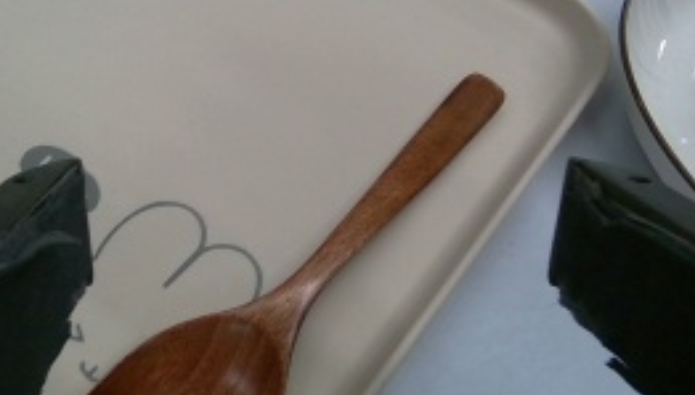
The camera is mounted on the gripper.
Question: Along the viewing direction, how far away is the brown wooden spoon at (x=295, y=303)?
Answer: 16.0 cm.

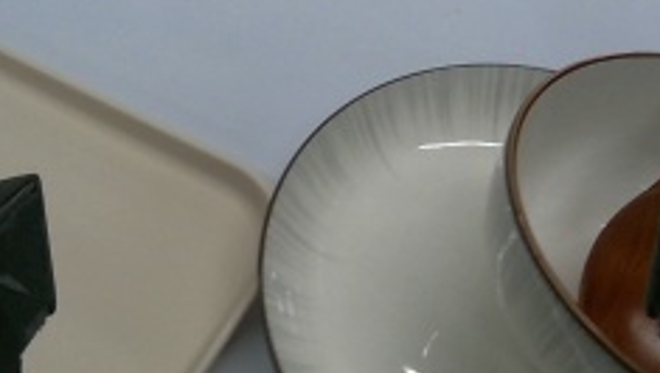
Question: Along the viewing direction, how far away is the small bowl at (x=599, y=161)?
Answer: 19.9 cm.

